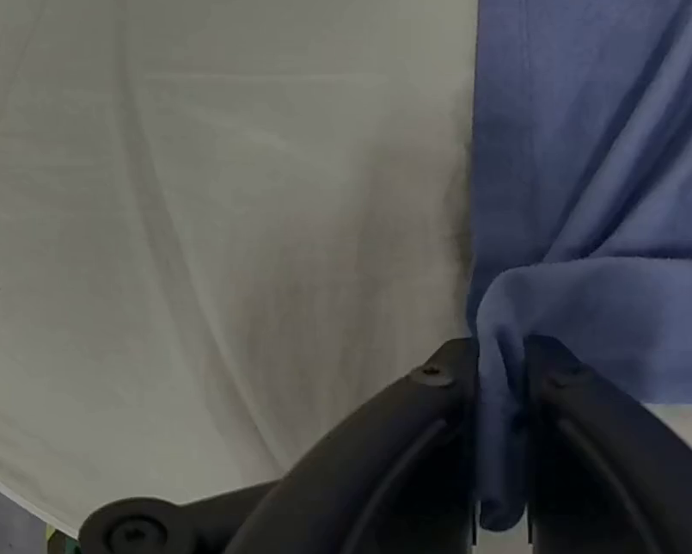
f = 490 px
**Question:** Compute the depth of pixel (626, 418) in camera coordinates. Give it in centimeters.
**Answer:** 7.4 centimeters

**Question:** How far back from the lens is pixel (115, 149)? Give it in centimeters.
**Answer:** 18.2 centimeters

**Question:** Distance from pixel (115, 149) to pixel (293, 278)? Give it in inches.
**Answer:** 3.6 inches

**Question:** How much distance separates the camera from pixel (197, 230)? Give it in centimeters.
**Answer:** 16.6 centimeters

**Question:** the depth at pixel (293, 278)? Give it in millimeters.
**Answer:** 157 millimeters

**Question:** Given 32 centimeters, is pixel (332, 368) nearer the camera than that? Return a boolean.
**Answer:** true

